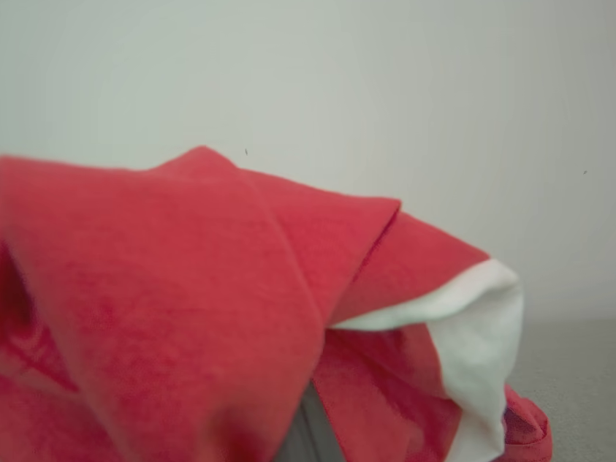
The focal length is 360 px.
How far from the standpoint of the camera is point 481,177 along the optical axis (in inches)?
23.87

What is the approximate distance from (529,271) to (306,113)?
457 millimetres

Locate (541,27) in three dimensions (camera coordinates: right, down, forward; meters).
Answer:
(0.319, -0.280, 0.564)

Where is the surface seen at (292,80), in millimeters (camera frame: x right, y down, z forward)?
(-24, -213, 538)

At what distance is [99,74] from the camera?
0.499 meters

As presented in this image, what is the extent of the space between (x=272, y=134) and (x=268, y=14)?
155 millimetres

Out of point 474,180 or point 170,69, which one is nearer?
point 170,69

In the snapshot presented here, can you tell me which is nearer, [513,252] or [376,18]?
[376,18]

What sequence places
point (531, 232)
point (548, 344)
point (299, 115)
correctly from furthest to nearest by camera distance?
point (531, 232) → point (299, 115) → point (548, 344)

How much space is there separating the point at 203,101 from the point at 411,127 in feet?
1.012

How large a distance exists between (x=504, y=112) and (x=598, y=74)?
144mm

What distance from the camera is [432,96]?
0.569m

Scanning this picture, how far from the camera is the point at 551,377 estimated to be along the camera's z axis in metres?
0.403

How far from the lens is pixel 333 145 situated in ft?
1.861

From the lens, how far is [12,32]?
46.7 cm

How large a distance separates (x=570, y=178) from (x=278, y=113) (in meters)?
0.465

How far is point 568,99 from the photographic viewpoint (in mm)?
593

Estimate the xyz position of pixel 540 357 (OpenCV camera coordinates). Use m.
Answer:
(0.270, 0.149, 0.442)

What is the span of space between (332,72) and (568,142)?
374 millimetres

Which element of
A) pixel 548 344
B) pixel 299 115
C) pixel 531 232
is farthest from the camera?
pixel 531 232

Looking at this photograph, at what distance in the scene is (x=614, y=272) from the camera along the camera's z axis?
0.678 m

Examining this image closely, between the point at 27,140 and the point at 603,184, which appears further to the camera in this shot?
the point at 603,184

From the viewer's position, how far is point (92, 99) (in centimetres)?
50.4
